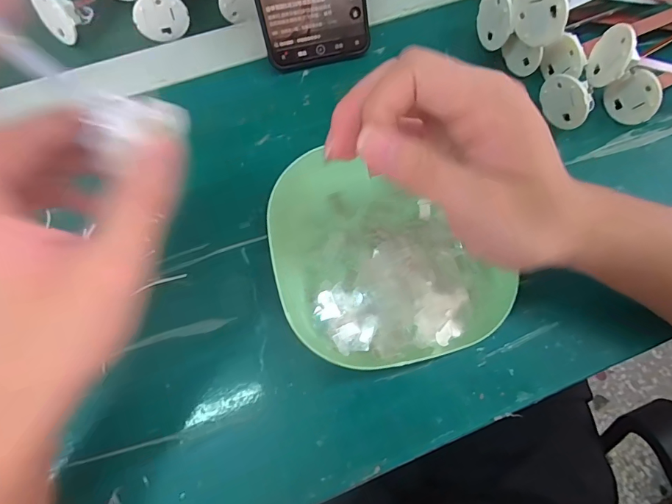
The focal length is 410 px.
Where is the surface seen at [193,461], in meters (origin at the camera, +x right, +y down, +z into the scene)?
(-0.081, 0.120, 0.244)

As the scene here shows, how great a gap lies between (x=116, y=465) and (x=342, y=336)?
14.5 cm

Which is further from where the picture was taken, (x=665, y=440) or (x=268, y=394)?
(x=665, y=440)

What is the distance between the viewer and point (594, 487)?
419mm

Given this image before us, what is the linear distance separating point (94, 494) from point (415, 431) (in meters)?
0.183

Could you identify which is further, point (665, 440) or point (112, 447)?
point (665, 440)

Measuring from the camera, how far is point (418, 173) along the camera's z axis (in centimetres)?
16.7

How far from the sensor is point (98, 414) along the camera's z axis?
0.253 m

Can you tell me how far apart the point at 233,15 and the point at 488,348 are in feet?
1.045

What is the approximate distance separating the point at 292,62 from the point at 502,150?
0.680ft

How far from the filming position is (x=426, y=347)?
0.241 metres

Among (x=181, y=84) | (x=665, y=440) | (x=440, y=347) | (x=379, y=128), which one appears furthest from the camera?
(x=665, y=440)

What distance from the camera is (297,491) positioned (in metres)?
0.238

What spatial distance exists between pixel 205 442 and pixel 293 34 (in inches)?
10.84

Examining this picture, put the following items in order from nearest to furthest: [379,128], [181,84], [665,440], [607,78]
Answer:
1. [379,128]
2. [607,78]
3. [181,84]
4. [665,440]

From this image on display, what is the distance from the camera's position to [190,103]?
308 mm

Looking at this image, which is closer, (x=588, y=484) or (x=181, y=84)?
(x=181, y=84)

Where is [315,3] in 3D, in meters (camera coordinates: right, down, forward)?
(-0.014, -0.175, 0.289)

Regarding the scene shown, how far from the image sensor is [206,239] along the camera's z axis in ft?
0.911

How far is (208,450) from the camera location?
0.245m

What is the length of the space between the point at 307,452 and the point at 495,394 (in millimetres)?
119

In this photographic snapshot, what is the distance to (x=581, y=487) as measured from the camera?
410mm

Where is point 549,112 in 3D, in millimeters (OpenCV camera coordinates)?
(158, -103, 296)
